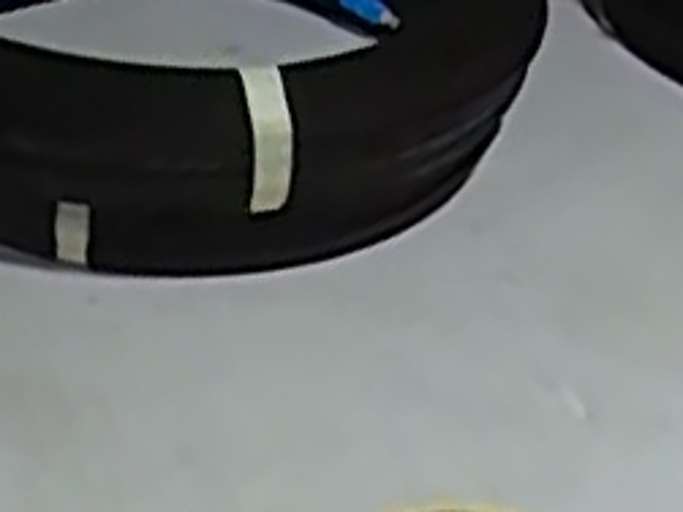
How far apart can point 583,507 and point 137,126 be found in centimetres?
19.7

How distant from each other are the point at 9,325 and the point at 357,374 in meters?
0.127

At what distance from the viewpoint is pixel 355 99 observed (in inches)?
23.28

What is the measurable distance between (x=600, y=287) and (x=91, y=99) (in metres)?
0.207

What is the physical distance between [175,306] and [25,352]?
0.065 metres

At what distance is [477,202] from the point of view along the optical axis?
664mm

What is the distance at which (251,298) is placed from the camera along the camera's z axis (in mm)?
618

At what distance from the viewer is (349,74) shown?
58.9cm

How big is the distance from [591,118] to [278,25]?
16.1 cm

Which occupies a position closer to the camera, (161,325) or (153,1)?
(161,325)

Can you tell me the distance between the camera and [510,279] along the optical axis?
2.064 ft

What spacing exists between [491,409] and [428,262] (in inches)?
3.90

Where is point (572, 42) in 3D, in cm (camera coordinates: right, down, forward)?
(10.6, -9.8, 77.4)

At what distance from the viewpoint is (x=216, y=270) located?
0.614 metres

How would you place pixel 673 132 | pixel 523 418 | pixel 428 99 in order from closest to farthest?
1. pixel 523 418
2. pixel 428 99
3. pixel 673 132

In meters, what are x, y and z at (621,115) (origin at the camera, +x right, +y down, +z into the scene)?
(0.120, -0.060, 0.726)

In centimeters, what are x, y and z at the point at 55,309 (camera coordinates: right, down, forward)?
(-10.4, 1.9, 59.5)

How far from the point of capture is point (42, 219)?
608 mm

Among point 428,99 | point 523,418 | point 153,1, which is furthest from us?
point 153,1

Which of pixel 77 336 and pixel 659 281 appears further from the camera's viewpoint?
pixel 659 281

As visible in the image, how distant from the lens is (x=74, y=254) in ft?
1.983

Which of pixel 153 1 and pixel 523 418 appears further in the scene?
pixel 153 1

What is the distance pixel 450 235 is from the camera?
64.9 centimetres
